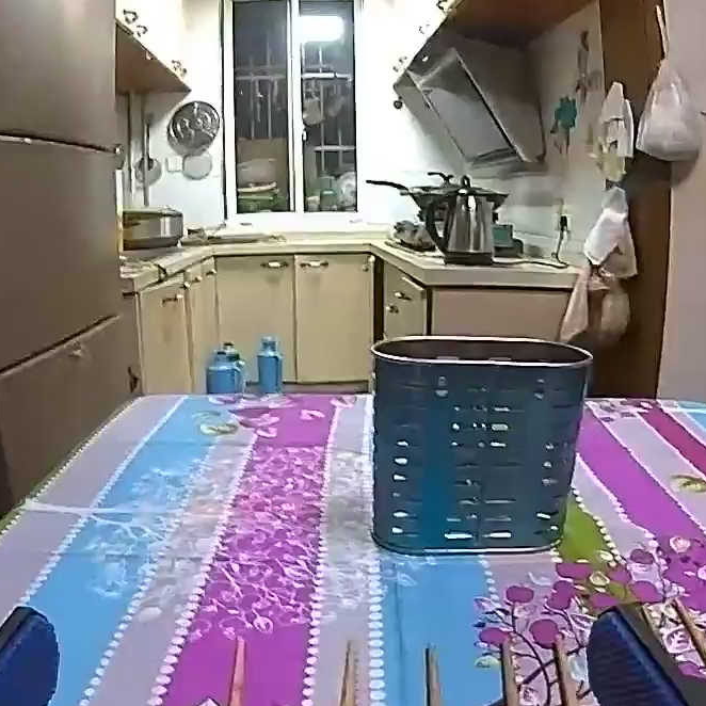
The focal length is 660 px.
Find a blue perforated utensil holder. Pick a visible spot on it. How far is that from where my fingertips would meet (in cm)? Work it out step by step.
Where the fingertips would meet: pixel (316, 589), depth ≈ 13.1 cm
Blue perforated utensil holder: pixel (477, 421), depth ≈ 43.3 cm
Forward = object depth - fingertip depth = 43.3 - 13.1 = 30.2 cm
Right of the fingertips ≈ 10.7 cm
Down from the fingertips ≈ -3.3 cm
Total distance = sqrt(forward^2 + right^2 + down^2) = sqrt(30.2^2 + 10.7^2 + (-3.3)^2) = 32.2 cm
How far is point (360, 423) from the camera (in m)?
0.736
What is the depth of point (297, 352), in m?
3.367
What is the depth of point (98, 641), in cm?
37.0
